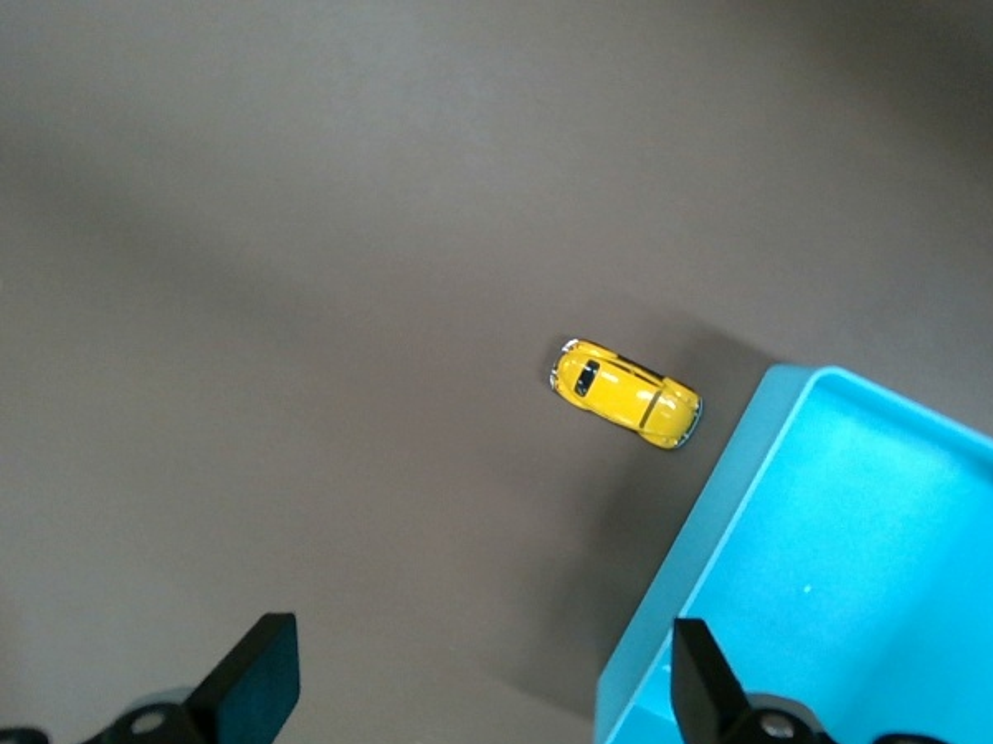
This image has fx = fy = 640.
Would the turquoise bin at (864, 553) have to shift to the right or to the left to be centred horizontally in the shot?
left
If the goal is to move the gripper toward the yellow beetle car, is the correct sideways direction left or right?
right
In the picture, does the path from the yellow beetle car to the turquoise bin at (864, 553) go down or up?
down
